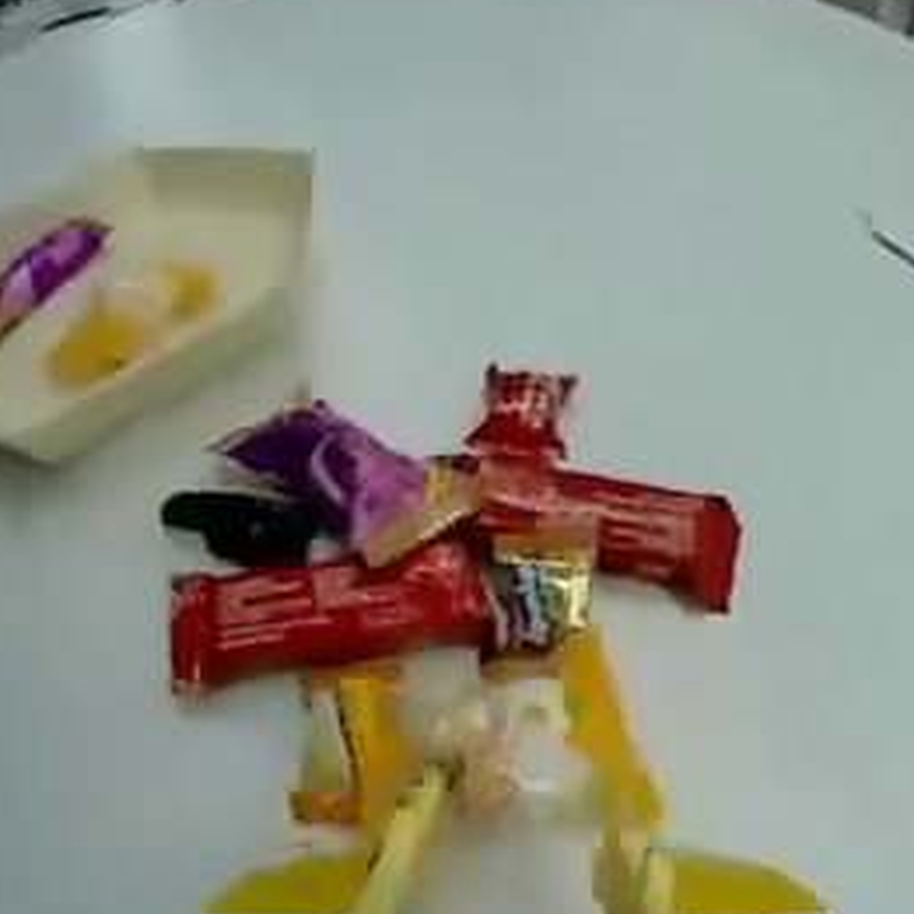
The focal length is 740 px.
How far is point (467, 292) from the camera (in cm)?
29.1
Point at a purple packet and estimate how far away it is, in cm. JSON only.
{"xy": [71, 246], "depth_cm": 29.4}
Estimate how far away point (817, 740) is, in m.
0.177
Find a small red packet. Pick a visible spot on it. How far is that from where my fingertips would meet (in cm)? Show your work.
Where the fingertips would meet: at (582, 831), depth ≈ 12.8 cm
Small red packet: at (330, 614), depth ≈ 18.1 cm
Ahead = object depth − fingertip depth = 18.1 − 12.8 = 5.3 cm
Right of the fingertips ≈ -5.9 cm
Down from the fingertips ≈ -3.4 cm
Straight-line distance = √(ahead² + right² + down²) = √(5.3² + (-5.9)² + (-3.4)²) = 8.6 cm
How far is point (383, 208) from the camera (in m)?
0.335
